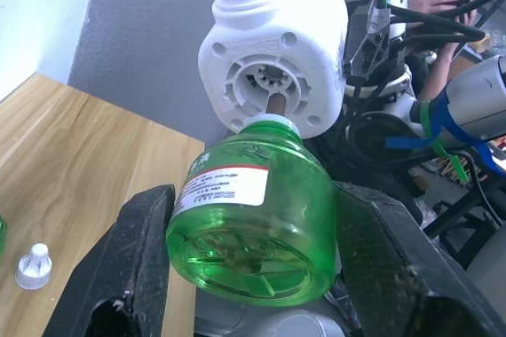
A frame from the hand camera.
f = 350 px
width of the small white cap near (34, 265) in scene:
1 inch.
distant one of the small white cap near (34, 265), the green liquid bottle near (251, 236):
The small white cap.
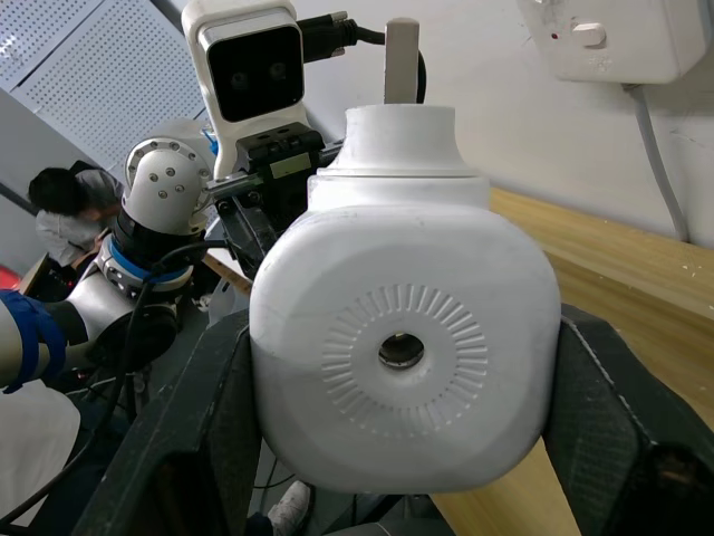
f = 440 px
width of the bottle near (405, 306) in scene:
2 inches.
